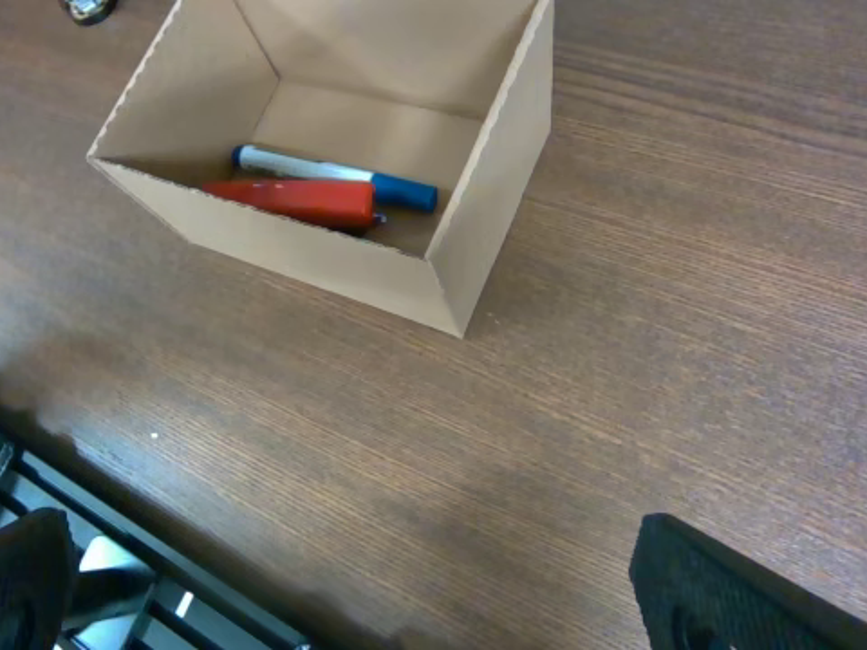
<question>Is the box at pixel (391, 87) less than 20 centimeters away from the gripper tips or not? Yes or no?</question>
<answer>No</answer>
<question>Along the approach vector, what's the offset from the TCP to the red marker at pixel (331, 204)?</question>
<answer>Looks like 0.252 meters.</answer>
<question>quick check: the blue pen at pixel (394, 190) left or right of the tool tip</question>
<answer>The blue pen at pixel (394, 190)? right.</answer>
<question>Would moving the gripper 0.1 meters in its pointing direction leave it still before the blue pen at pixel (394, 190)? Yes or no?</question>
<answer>Yes</answer>
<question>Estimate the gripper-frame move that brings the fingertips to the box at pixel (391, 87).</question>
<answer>Move 0.020 meters to the right, 0.054 meters up and 0.319 meters forward.</answer>
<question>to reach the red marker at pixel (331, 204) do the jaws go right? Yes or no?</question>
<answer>No</answer>
